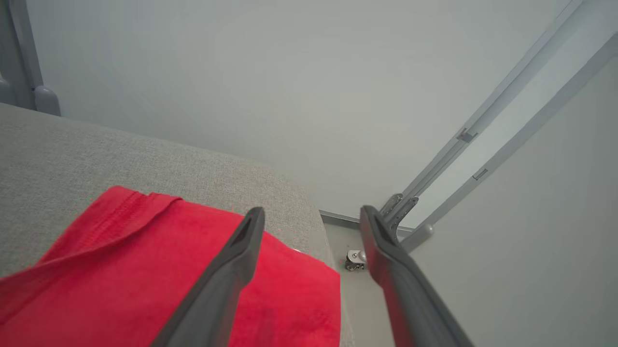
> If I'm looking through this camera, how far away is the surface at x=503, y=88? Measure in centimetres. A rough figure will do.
56
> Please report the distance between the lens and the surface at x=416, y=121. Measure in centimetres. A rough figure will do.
61
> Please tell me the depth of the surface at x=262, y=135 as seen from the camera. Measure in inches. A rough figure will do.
24
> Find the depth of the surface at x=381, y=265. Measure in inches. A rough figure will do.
3
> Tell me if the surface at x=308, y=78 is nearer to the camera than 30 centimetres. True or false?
False.
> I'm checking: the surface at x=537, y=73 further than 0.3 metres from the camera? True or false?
True.
